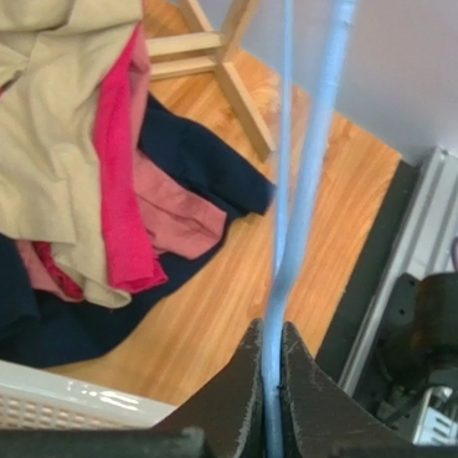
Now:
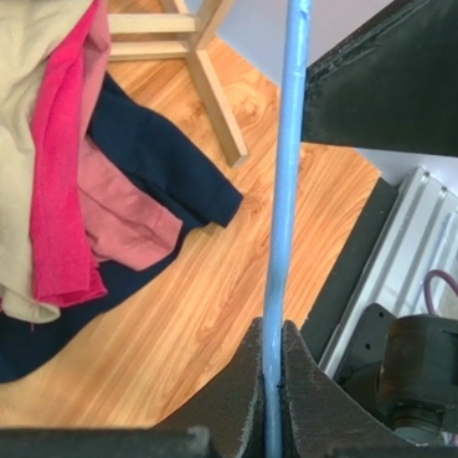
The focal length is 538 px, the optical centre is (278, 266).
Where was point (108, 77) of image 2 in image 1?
[150, 94]
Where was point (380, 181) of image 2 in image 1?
[401, 163]
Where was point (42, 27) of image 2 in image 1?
[94, 58]
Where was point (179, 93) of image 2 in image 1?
[211, 102]
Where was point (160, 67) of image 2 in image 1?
[193, 81]
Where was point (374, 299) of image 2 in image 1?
[404, 270]
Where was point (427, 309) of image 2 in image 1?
[455, 275]
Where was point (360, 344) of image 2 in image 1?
[395, 310]
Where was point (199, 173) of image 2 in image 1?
[236, 170]
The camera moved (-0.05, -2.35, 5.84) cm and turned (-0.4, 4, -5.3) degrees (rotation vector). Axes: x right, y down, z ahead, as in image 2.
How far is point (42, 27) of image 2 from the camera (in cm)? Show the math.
Same point in image 1: (94, 58)
Lens distortion: small
With the camera's turn undone = (94, 58) rotated by (0.4, -4, 5.3) degrees = (71, 30)
Disparity in x = 71 − 42 = 29 px
Pixels from centre = 71 − 278 = -207 px
Depth = (focal length × move right − pixels from centre × move ahead) / disparity = (538 × (-0.05) − (-207) × 5.84) / 29 = (-26.9 − (-1208.88)) / 29 = 1181.98 / 29 = 40.8 cm
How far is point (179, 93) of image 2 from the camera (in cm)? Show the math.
Same point in image 1: (211, 102)
Lens distortion: small
With the camera's turn undone = (211, 102) rotated by (0.4, -4, 5.3) degrees = (188, 89)
Disparity in x = 188 − 179 = 9 px, too small to triangulate
Depth ≈ 54.0 cm
